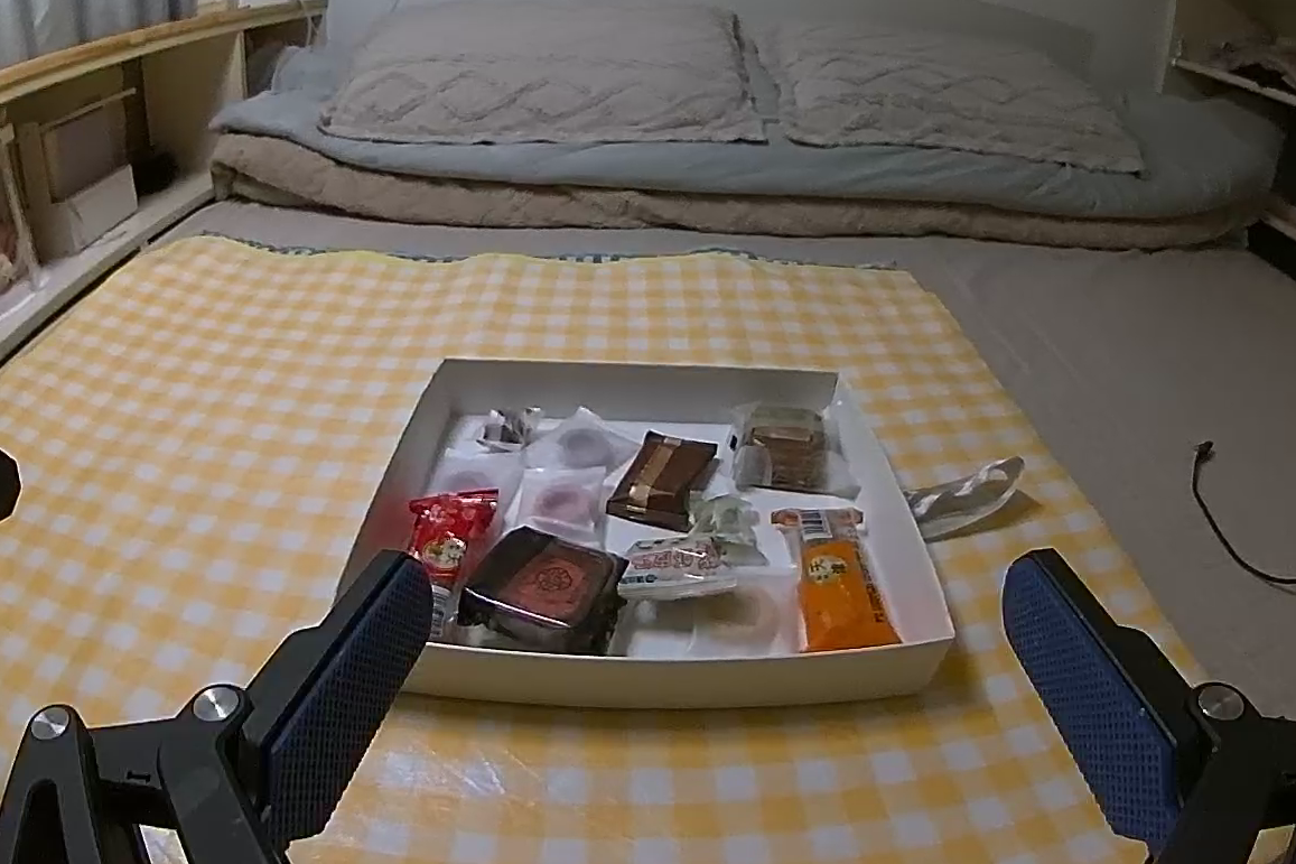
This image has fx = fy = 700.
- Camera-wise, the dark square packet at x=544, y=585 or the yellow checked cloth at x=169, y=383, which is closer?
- The dark square packet.
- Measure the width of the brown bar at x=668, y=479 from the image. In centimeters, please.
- Around 4.9 centimeters across.
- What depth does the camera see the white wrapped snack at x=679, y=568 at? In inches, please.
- It's about 14.3 inches away.
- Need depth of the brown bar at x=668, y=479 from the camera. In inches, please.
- Estimated at 18.1 inches.
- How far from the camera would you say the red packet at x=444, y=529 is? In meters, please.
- The camera is 0.375 meters from the red packet at x=444, y=529.
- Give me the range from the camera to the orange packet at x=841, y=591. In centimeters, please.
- 35.9 centimeters from the camera.
